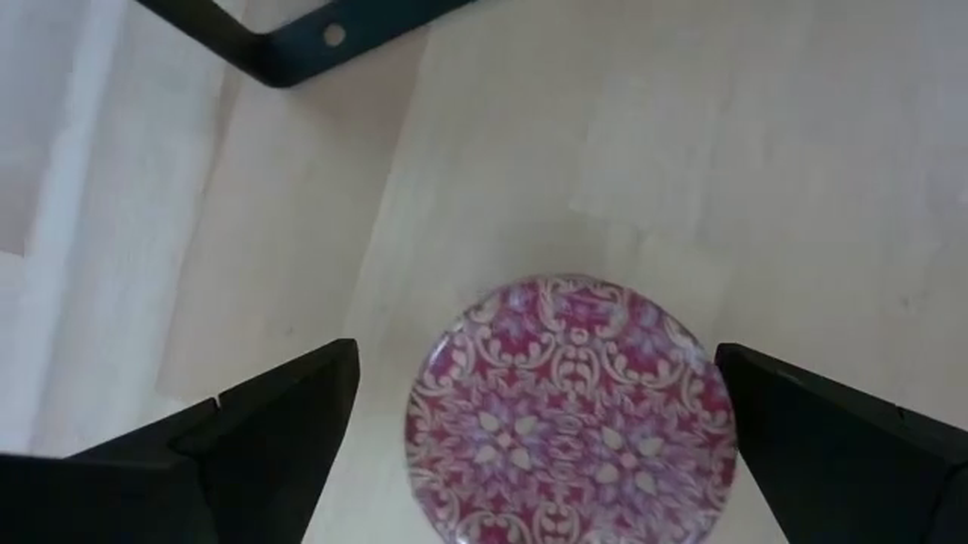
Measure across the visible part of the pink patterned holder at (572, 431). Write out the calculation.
True size ≈ 5.8 cm
Edges: (407, 409), (731, 409)
Size in pixels = 731 - 407 = 324 px
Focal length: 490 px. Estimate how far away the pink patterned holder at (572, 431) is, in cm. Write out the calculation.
Depth = focal length × true size / size in pixels = 490 × 5.8 / 324 = 8.8 cm
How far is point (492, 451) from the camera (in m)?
0.090
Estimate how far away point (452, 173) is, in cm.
12.9
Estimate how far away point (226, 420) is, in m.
0.067
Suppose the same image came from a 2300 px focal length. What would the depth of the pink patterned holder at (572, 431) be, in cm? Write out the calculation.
Depth = focal length × true size / size in pixels = 2300 × 5.8 / 324 = 41.2 cm
